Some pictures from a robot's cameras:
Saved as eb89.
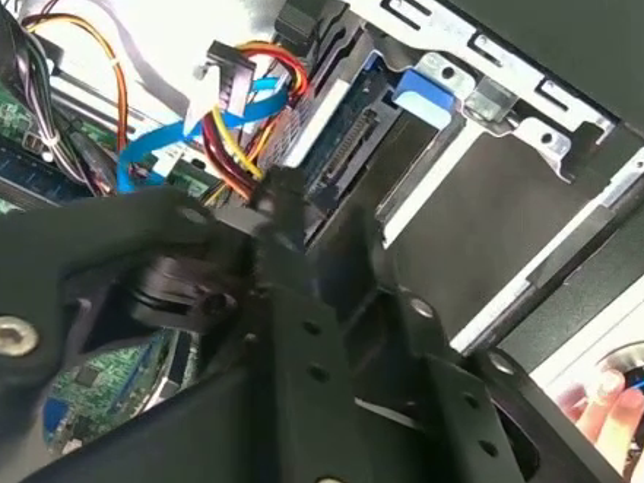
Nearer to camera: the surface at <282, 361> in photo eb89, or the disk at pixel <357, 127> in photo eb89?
the surface at <282, 361> in photo eb89
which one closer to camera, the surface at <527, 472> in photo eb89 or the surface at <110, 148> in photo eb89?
the surface at <527, 472> in photo eb89
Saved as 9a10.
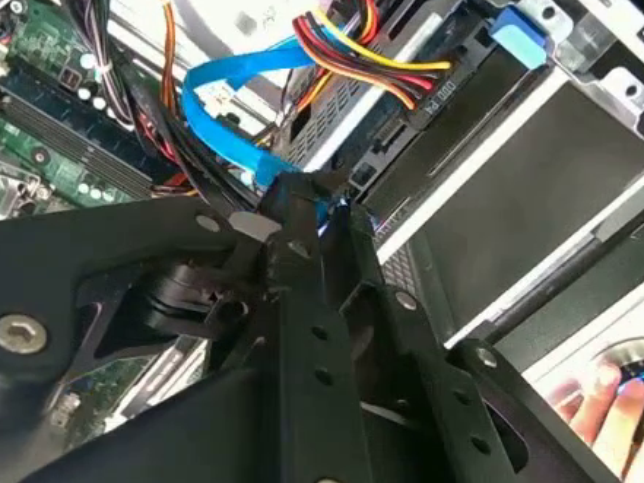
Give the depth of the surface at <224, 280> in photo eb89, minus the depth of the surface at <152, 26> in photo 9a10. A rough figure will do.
-20 centimetres
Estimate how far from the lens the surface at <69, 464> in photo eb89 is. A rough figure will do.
~6 centimetres
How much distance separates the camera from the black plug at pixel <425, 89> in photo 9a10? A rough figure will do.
~17 centimetres
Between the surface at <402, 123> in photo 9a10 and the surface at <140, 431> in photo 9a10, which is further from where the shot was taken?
the surface at <402, 123> in photo 9a10
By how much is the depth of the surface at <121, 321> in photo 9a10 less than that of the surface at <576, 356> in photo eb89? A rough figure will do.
33 centimetres
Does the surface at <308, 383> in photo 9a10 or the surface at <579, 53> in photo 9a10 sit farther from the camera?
the surface at <579, 53> in photo 9a10
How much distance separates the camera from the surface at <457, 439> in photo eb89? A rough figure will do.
~8 centimetres
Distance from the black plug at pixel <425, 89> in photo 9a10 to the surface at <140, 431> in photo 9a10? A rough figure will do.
~14 centimetres
